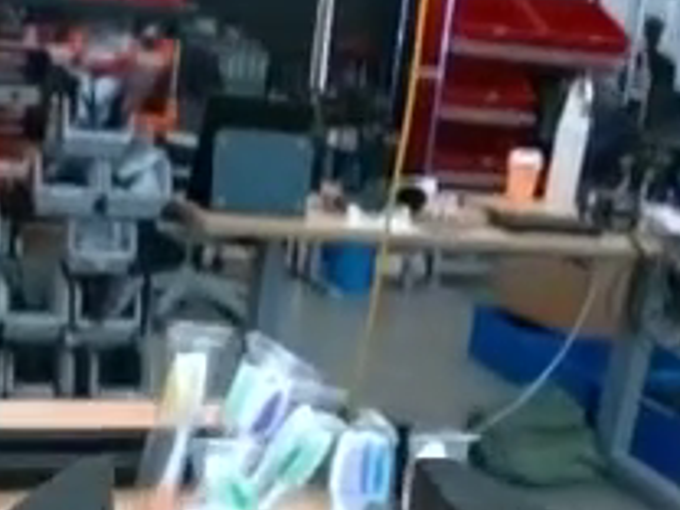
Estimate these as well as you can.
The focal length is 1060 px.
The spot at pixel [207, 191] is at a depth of 2.42 m.
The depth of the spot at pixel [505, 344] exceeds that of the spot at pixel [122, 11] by 1.75 m.
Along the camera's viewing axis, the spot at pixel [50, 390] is 2.35 m out.
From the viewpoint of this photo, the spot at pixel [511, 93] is 4.80 m away.
